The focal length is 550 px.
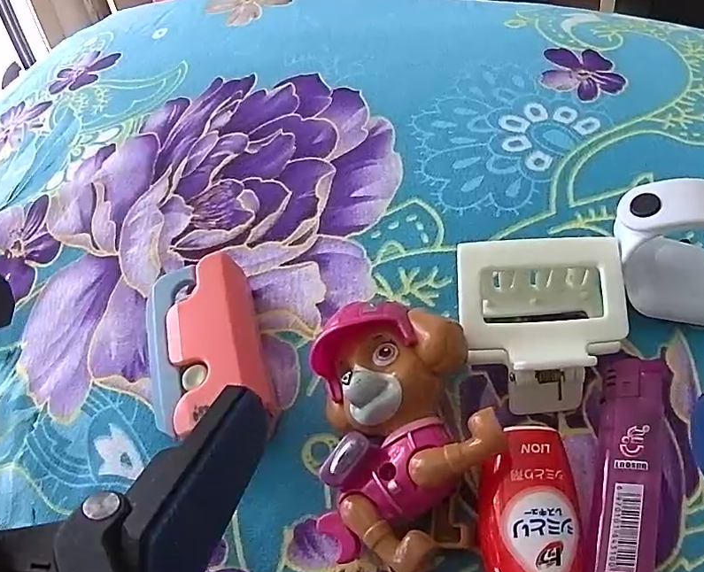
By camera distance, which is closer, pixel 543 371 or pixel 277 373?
pixel 543 371

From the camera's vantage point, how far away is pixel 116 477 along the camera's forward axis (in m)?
0.17

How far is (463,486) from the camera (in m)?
0.14

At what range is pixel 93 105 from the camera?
0.33 m

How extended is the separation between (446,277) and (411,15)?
208 millimetres

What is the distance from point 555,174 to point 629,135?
4.4 centimetres

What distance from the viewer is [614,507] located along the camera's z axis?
126mm

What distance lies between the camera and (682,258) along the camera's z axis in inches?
6.34

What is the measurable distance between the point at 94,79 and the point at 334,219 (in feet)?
0.88

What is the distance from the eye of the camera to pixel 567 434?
0.15 meters

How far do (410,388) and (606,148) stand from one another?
143 millimetres

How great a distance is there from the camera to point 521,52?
25.8 cm

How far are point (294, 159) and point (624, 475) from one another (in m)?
0.19

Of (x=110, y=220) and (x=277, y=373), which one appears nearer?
(x=277, y=373)

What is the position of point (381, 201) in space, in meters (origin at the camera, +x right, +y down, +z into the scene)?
(0.012, -0.034, 0.221)

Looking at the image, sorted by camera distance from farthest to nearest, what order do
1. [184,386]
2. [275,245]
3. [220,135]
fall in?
[220,135] > [275,245] > [184,386]

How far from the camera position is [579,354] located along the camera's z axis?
0.470 ft

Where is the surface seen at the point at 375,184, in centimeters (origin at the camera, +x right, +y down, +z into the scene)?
(0.9, -4.3, 22.7)

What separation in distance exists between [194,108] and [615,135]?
0.752 ft

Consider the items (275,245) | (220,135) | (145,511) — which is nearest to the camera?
(145,511)

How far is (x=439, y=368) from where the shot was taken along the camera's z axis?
14.4 centimetres

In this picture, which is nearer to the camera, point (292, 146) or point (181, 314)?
point (181, 314)

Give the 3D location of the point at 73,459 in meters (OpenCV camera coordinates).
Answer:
(-0.108, 0.065, 0.180)
